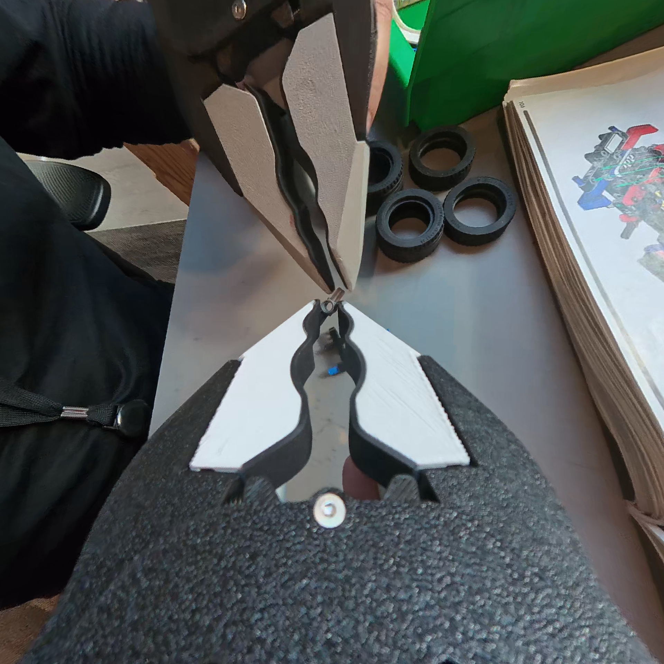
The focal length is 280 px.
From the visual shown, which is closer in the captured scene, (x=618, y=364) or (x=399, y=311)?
(x=618, y=364)

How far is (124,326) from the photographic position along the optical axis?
0.26 metres

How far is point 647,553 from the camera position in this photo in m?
0.13

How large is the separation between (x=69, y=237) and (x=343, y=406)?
283 mm

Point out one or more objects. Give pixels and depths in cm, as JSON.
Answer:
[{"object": "small grey connector", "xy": [327, 305], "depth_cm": 14.7}, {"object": "green box", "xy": [520, 53], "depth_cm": 16.7}]

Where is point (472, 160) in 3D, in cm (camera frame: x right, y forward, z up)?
(9.5, 18.7, 11.5)

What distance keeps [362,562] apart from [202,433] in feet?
0.15

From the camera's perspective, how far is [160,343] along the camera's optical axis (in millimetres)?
288

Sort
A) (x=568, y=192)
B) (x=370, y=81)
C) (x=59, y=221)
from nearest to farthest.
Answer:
1. (x=370, y=81)
2. (x=568, y=192)
3. (x=59, y=221)

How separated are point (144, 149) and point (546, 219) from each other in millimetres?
936

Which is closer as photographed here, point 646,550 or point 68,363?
point 646,550

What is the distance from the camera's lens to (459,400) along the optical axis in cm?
8.0

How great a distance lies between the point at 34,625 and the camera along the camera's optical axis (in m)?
0.94

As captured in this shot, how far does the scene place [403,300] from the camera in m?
0.19

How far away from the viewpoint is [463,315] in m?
0.18

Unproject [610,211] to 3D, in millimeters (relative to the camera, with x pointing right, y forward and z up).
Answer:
(148, 148, 64)

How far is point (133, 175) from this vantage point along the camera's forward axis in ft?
4.37

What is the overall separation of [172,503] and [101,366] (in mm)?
238
